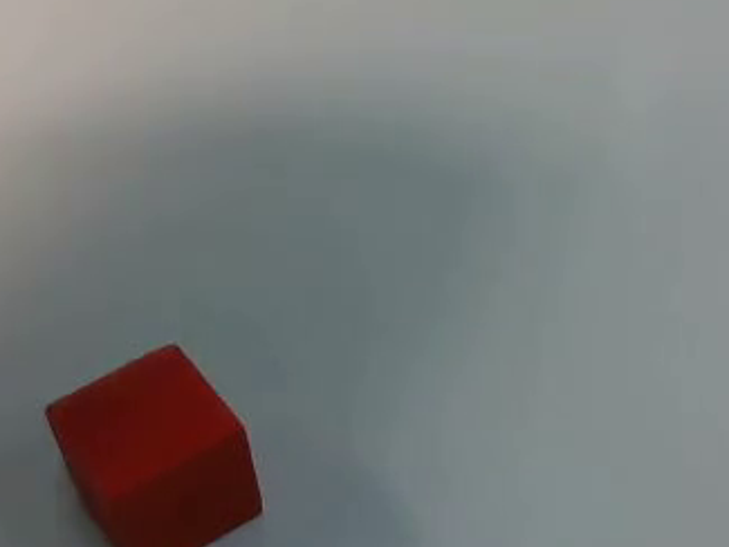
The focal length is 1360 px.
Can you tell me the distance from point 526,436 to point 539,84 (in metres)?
0.212

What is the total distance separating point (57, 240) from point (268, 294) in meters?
0.100

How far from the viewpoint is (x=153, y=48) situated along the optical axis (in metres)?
0.690

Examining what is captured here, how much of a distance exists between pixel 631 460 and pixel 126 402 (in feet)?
0.588

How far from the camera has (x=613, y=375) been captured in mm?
514

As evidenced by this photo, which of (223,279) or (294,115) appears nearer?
(223,279)

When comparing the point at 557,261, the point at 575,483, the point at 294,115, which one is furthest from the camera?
the point at 294,115

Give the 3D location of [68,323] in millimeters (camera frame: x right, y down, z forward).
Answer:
(-120, 21, 556)

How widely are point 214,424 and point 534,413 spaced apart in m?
0.127

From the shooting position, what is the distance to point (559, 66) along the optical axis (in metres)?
0.656

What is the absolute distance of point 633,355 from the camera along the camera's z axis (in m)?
0.521

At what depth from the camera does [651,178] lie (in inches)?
23.38

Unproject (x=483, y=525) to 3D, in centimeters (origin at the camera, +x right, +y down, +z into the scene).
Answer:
(4.1, 8.8, 46.9)

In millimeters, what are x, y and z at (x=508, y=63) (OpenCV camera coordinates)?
(68, -99, 660)

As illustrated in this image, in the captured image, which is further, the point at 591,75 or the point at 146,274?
the point at 591,75

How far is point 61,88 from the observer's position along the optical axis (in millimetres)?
671

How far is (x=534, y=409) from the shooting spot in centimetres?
50.5

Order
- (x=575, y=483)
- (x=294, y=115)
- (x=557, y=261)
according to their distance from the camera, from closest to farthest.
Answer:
(x=575, y=483) < (x=557, y=261) < (x=294, y=115)

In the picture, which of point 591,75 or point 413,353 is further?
point 591,75

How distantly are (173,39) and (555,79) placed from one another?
19.0cm

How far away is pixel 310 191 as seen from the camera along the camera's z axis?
604mm

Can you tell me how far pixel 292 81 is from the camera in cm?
66.2

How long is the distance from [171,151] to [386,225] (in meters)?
0.113
